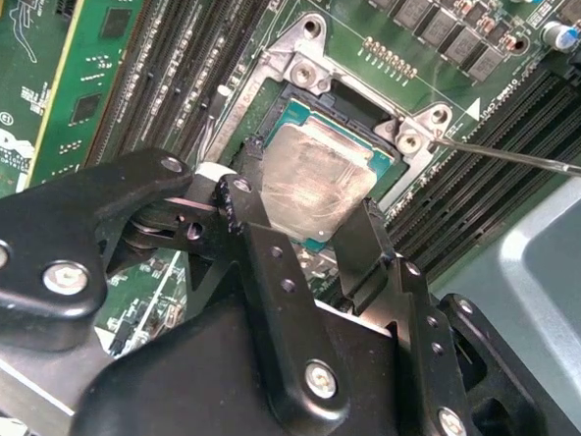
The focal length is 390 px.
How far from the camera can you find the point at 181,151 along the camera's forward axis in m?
0.150

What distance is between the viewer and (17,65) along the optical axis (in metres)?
0.133

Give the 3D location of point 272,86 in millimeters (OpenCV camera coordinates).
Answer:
(-6, -46, 137)

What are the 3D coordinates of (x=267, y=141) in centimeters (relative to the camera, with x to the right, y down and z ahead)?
(-0.8, -2.8, 14.2)

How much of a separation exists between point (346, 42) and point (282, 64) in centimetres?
2.3

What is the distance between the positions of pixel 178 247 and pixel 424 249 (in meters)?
0.117

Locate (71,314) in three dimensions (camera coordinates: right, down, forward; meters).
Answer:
(-0.032, 0.014, 0.056)

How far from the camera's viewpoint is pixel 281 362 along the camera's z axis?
62mm

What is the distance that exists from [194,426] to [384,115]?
12.1 cm

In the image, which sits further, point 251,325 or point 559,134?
point 559,134

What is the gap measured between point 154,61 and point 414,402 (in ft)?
0.411

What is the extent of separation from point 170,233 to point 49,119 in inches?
1.99

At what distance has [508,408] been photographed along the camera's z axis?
0.092 m

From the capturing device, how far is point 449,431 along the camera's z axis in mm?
66

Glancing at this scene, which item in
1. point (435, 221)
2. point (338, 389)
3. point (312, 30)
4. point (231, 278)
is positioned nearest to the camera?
point (338, 389)

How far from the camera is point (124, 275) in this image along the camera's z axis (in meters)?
0.191

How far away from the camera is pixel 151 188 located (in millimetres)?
92

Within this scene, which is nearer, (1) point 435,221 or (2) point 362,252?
(2) point 362,252

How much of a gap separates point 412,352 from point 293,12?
10.5cm

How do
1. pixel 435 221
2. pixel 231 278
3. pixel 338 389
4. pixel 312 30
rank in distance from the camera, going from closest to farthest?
1. pixel 338 389
2. pixel 231 278
3. pixel 312 30
4. pixel 435 221

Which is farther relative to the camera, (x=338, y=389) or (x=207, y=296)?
(x=207, y=296)

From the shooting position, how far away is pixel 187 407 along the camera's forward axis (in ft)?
0.179

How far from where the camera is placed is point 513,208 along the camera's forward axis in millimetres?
165
